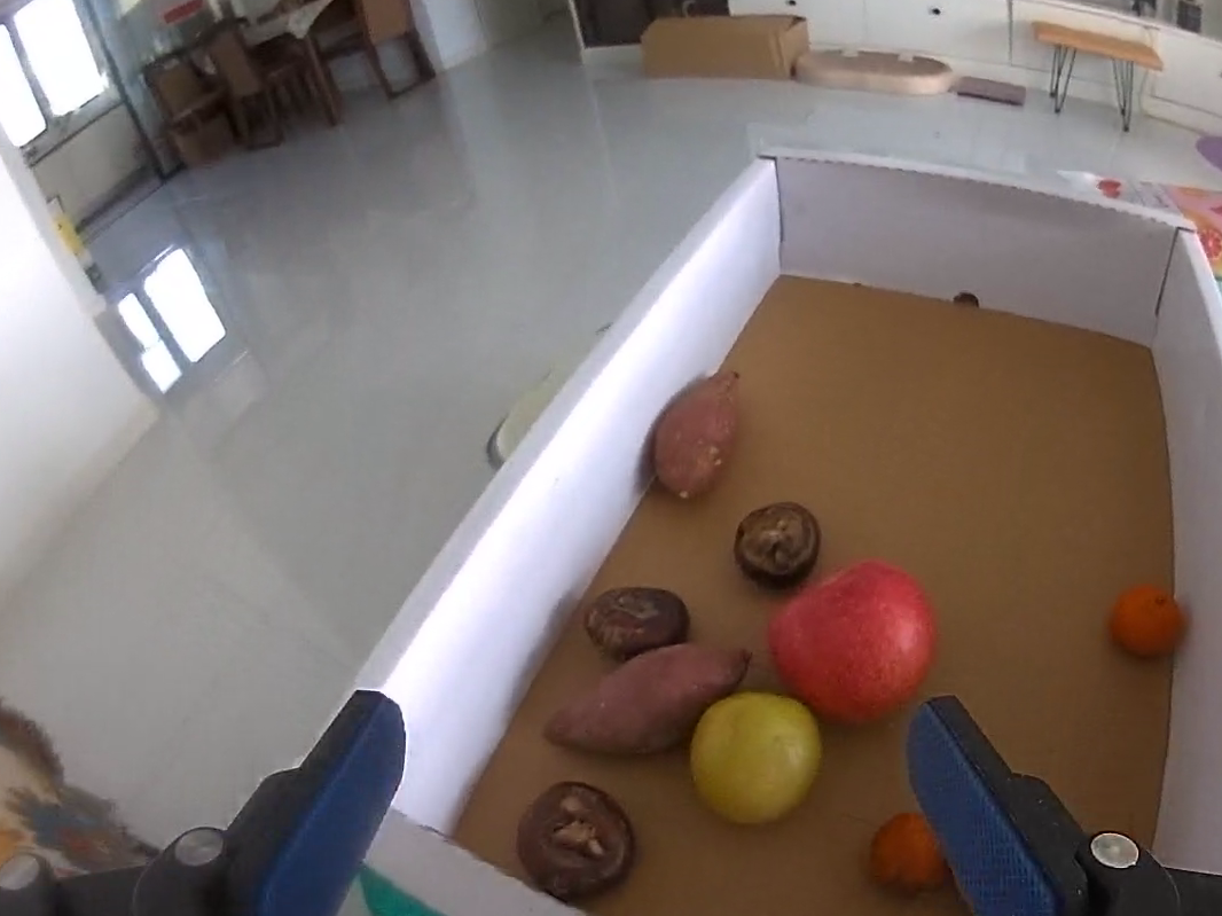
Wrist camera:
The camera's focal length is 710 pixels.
To tow the apple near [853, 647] farther from the sweet potato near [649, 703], which way should the robot drag it, right or left?
Right
Which way, right or left, should you tell someone standing behind the camera and facing the same way to turn so the apple is straight ahead?
Right
